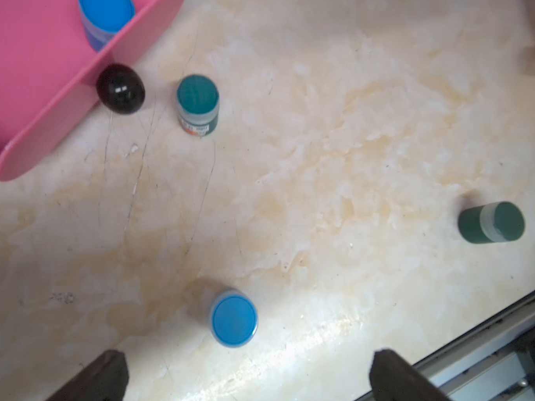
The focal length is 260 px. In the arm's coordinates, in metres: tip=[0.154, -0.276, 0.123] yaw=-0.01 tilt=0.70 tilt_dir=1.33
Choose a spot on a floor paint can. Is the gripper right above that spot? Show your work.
Floor paint can: at (234, 319)
Going straight down, the gripper lands at: (223, 325)
Offset right in the image ≈ 0.008 m
Offset up in the image ≈ 0.004 m
Image right, in the arm's axes = (cos(yaw), sin(yaw)) = (cos(-0.01), sin(-0.01)) = (1.000, -0.010)
Image up, in the arm's axes = (-sin(yaw), cos(yaw)) = (0.010, 1.000)
Move = offset right · image right + offset up · image up = 0.008 · (1.000, -0.010) + 0.004 · (0.010, 1.000) = (0.008, 0.004) m
Target = tip + move = (0.154, -0.276) + (0.008, 0.004) = (0.162, -0.272) m
Distance to move = √(0.008² + 0.004²) = 0.009 m
Lined up (within 0.02 m)? 0.009 < 0.02, so yes
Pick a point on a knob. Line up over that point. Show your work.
Knob: at (120, 90)
Going straight down, the gripper lands at: (223, 325)
Offset right in the image ≈ -0.070 m
Offset up in the image ≈ 0.143 m
Image right, in the arm's axes = (cos(yaw), sin(yaw)) = (cos(-0.01), sin(-0.01)) = (1.000, -0.010)
Image up, in the arm's axes = (-sin(yaw), cos(yaw)) = (0.010, 1.000)
Move = offset right · image right + offset up · image up = -0.070 · (1.000, -0.010) + 0.143 · (0.010, 1.000) = (-0.069, 0.144) m
Target = tip + move = (0.154, -0.276) + (-0.069, 0.144) = (0.085, -0.132) m
Distance to move = √((-0.069)² + 0.144²) = 0.160 m
Already lined up (within 0.02 m)? 0.160 ≥ 0.02, so no
